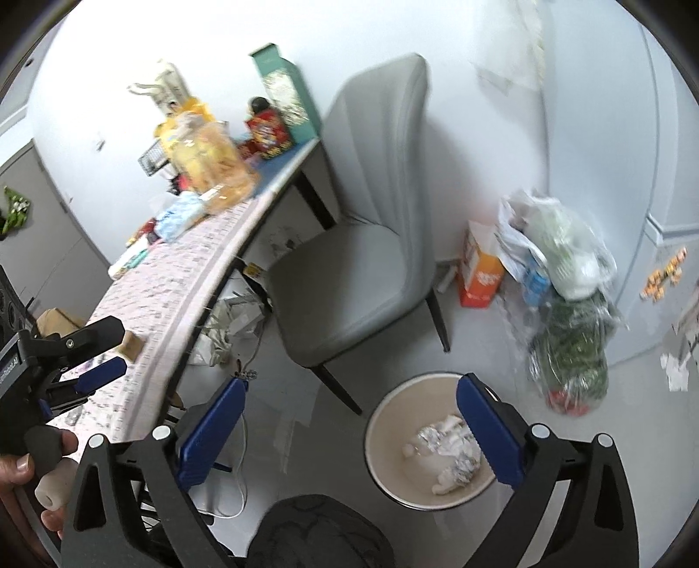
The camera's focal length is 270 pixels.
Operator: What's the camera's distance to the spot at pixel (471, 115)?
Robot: The camera is 24.5 inches from the spot at pixel (471, 115).
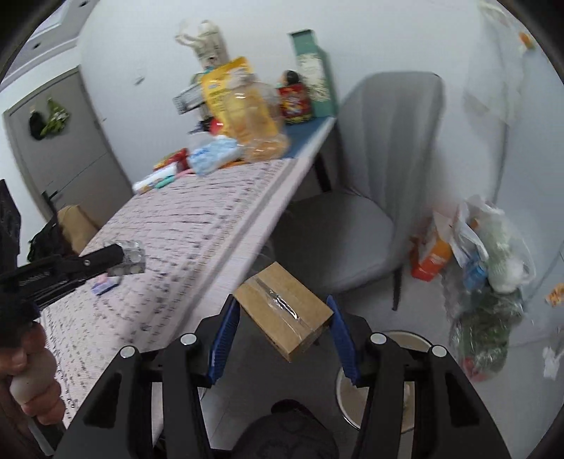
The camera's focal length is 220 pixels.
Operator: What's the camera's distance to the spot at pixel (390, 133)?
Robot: The camera is 21.0 inches from the spot at pixel (390, 133).
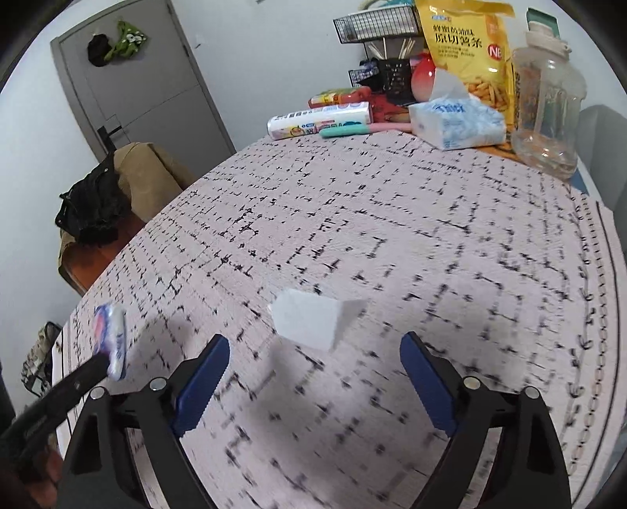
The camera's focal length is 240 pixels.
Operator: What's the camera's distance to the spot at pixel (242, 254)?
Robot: The camera is 8.9 inches from the spot at pixel (242, 254).
